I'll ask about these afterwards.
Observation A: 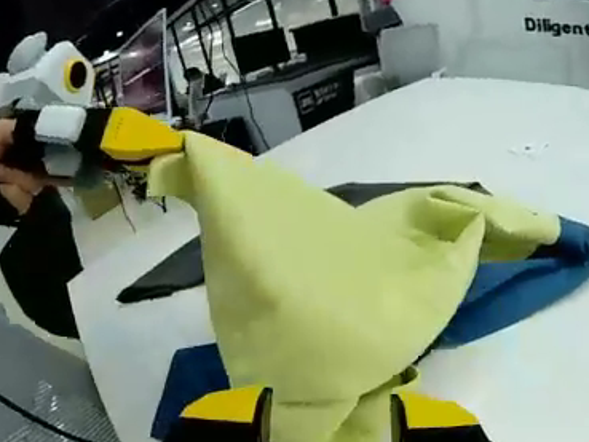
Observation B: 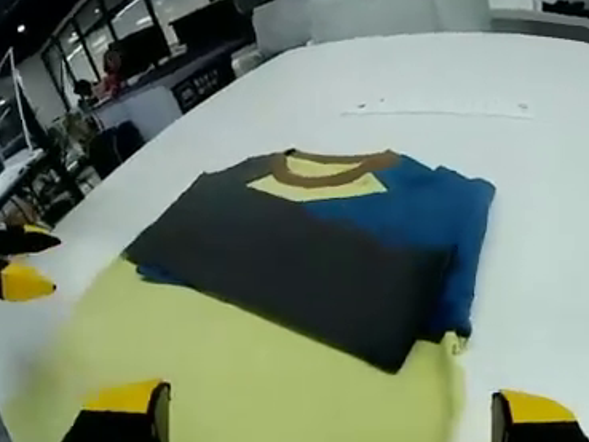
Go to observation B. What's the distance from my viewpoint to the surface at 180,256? 12.0 inches
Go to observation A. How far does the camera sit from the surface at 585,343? 6.1 inches
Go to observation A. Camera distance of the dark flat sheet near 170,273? 14.9 inches
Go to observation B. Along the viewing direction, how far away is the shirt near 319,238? 10.5 inches
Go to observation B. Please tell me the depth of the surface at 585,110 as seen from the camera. 12.2 inches
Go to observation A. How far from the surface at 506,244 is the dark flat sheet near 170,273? 13.9 inches
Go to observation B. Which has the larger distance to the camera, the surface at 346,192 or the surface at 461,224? the surface at 346,192
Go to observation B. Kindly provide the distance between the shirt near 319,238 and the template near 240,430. 6.1 inches
